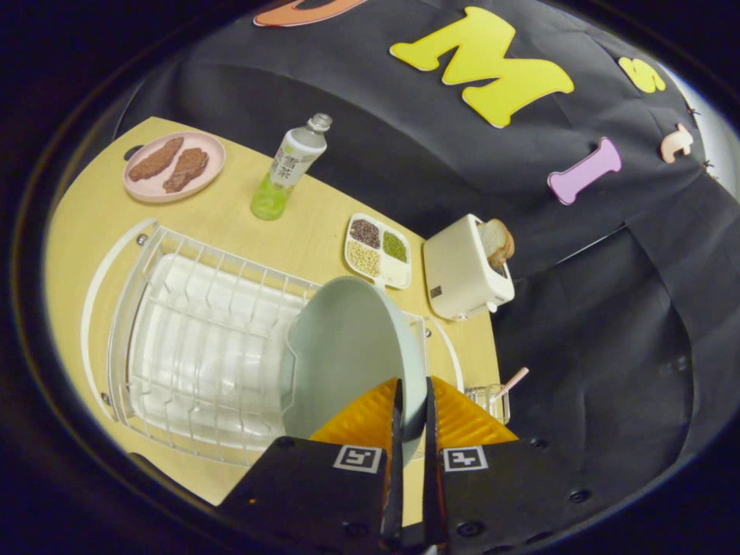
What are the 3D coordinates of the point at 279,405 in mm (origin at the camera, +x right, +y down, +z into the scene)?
(-128, 187, 267)

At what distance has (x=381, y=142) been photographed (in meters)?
0.496

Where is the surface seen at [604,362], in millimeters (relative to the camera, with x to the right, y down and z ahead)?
(762, 332, 493)

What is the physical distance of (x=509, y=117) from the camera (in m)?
0.389

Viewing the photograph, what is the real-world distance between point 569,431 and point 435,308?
72.9 centimetres

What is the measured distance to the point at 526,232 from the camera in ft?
2.280

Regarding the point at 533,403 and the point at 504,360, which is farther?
the point at 504,360

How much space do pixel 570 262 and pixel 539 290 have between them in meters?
0.196

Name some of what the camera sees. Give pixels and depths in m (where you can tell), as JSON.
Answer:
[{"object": "light wooden table", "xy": [240, 223], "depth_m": 0.390}, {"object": "pale green plate", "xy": [348, 347]}, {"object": "cream toaster", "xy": [465, 270], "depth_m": 0.482}, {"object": "white wire dish rack", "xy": [209, 347]}, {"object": "small clear basket", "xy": [489, 401]}, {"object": "bread slice", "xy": [498, 240], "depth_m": 0.465}]

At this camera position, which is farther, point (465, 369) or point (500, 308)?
point (500, 308)

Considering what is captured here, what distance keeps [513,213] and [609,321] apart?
0.570 m

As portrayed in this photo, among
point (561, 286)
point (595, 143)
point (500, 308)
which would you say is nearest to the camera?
point (595, 143)

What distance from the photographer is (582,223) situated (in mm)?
610

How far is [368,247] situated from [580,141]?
672mm

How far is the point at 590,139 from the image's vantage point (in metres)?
0.355

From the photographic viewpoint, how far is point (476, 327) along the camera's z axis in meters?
0.653

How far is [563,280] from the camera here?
766mm

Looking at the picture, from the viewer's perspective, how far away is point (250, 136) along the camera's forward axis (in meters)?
0.450
